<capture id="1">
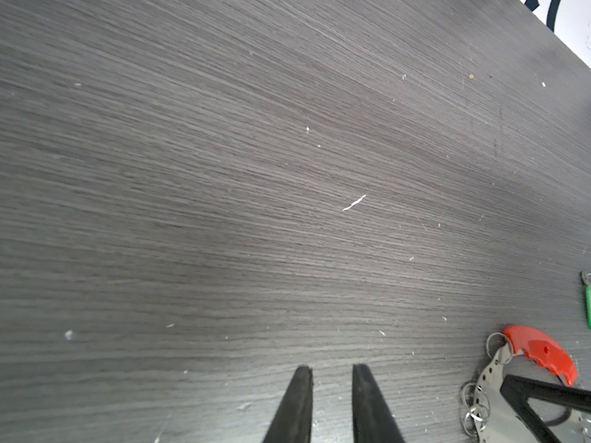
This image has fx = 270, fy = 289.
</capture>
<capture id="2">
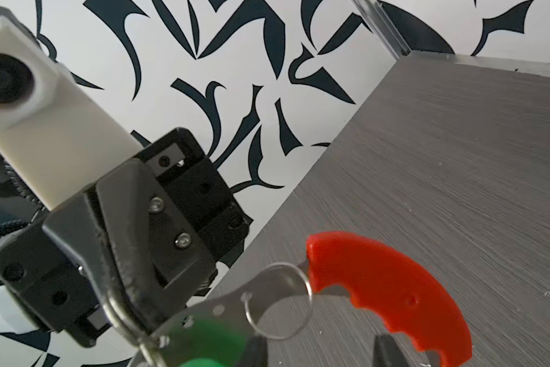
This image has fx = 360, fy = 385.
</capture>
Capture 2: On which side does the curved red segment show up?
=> right
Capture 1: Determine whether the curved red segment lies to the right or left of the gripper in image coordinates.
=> right
